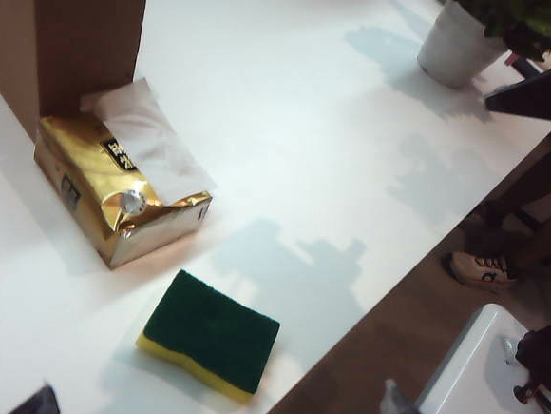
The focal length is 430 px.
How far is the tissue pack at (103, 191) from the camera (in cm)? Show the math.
Real size ~ 14.9 cm
Edges: (35, 146), (173, 239)
Apparent size = sqrt((173 - 35)**2 + (239 - 146)**2) = 166 px
Depth = focal length * real size / apparent size = 430 * 14.9 / 166 = 38.6 cm
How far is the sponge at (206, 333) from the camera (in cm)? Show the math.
Real size ~ 10.0 cm
Edges: (157, 306), (264, 365)
Apparent size = sqrt((264 - 157)**2 + (365 - 306)**2) = 122 px
Depth = focal length * real size / apparent size = 430 * 10.0 / 122 = 35.2 cm
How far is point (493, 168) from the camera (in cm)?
76.9
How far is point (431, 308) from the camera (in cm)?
165.4
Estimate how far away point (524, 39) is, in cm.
74.1
